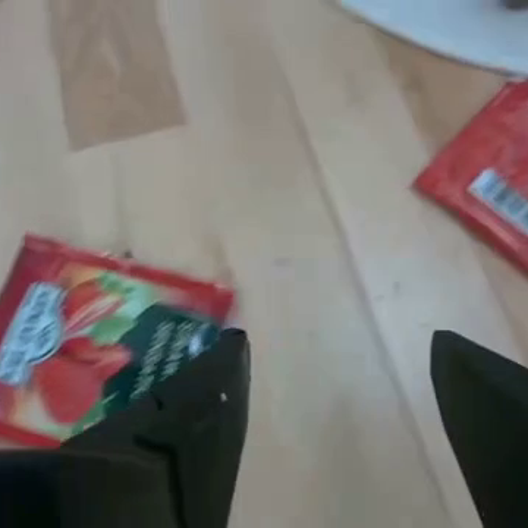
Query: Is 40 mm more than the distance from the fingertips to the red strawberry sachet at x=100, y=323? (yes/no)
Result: no
